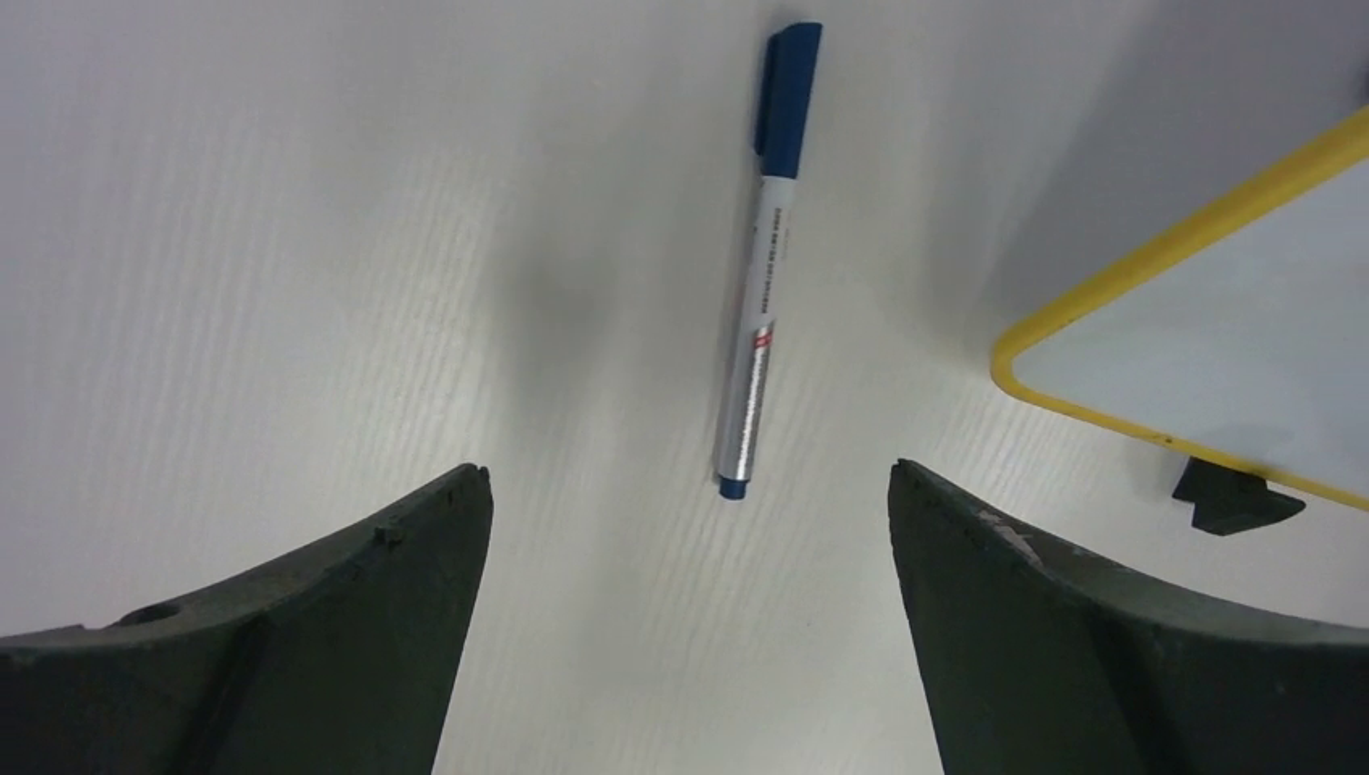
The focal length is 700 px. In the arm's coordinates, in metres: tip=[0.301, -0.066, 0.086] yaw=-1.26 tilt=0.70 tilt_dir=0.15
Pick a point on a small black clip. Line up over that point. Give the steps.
Small black clip: pixel (1234, 499)
Going straight down, the gripper lands at: (659, 405)
Error right in the image ≈ 0.188 m
Error up in the image ≈ -0.034 m
Image right, in the arm's axes = (cos(yaw), sin(yaw)) = (cos(-1.26), sin(-1.26)) = (0.306, -0.952)
Image up, in the arm's axes = (-sin(yaw), cos(yaw)) = (0.952, 0.306)
Move = error right · image right + error up · image up = 0.188 · (0.306, -0.952) + (-0.034) · (0.952, 0.306) = (0.025, -0.189) m
Goal = tip + move = (0.301, -0.066) + (0.025, -0.189) = (0.326, -0.255) m
Length of the move = √(0.025² + (-0.189)²) = 0.191 m
Lined up before the move (within 0.02 m)? 0.191 ≥ 0.02, so no
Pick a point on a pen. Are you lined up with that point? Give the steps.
Pen: pixel (791, 49)
Going straight down, the gripper lands at: (659, 405)
Error right in the image ≈ 0.037 m
Error up in the image ≈ 0.102 m
Image right, in the arm's axes = (cos(yaw), sin(yaw)) = (cos(-1.26), sin(-1.26)) = (0.306, -0.952)
Image up, in the arm's axes = (-sin(yaw), cos(yaw)) = (0.952, 0.306)
Move = error right · image right + error up · image up = 0.037 · (0.306, -0.952) + 0.102 · (0.952, 0.306) = (0.108, -0.004) m
Goal = tip + move = (0.301, -0.066) + (0.108, -0.004) = (0.409, -0.070) m
Length of the move = √(0.108² + (-0.004)²) = 0.108 m
Lined up (within 0.02 m)? 0.108 ≥ 0.02, so no
